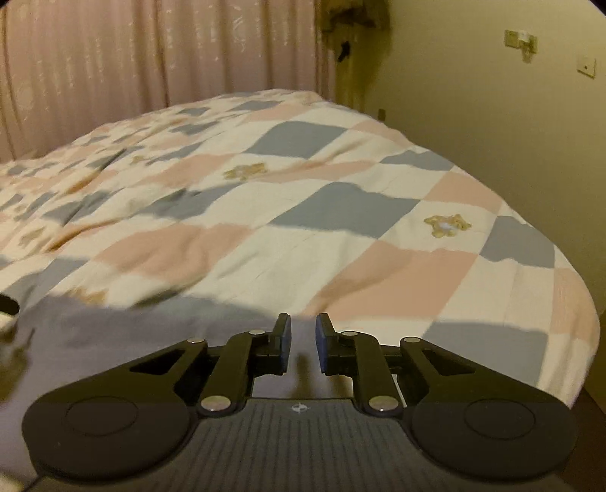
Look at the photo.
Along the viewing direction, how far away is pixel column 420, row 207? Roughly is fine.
Roughly 0.38 meters
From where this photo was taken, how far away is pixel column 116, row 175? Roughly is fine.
Roughly 0.53 meters
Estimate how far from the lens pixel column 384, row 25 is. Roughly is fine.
Roughly 1.34 meters
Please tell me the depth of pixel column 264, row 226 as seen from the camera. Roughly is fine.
Roughly 0.35 meters
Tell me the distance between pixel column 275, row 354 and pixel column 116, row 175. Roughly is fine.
Roughly 0.65 meters
